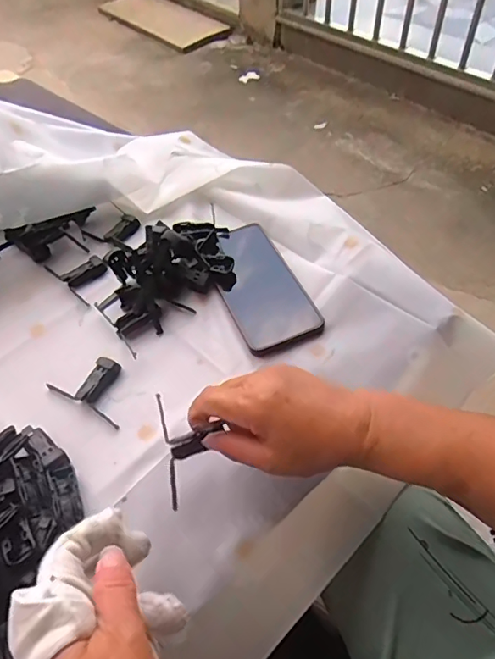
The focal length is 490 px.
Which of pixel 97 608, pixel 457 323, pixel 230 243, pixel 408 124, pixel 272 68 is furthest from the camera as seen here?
pixel 272 68

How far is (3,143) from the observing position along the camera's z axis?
0.527m

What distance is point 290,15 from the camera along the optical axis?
1.965 meters

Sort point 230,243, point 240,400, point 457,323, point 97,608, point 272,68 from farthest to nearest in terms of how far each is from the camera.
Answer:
1. point 272,68
2. point 230,243
3. point 457,323
4. point 240,400
5. point 97,608

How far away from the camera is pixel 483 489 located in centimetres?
31.1

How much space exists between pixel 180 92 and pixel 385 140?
0.811 meters

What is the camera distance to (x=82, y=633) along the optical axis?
0.776 feet

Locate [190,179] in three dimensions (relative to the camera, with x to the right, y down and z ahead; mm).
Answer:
(-68, -178, 582)

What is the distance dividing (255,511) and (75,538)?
0.135 metres

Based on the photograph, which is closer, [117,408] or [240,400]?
[240,400]

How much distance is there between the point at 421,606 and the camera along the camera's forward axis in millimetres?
389

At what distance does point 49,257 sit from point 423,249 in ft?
3.291

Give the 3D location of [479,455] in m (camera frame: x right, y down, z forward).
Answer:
(0.144, 0.078, 0.306)

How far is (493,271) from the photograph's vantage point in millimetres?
1214

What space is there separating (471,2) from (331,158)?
71.5 centimetres

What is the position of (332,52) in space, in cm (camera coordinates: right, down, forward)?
(33.3, -108.4, 191.5)

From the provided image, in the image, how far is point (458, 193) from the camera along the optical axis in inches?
54.91

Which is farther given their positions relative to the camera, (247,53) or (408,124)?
(247,53)

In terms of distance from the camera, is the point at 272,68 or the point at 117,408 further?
the point at 272,68

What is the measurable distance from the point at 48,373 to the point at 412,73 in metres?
1.719

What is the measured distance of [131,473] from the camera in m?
0.400

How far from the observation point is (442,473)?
0.313 m

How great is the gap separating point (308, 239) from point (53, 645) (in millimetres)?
425
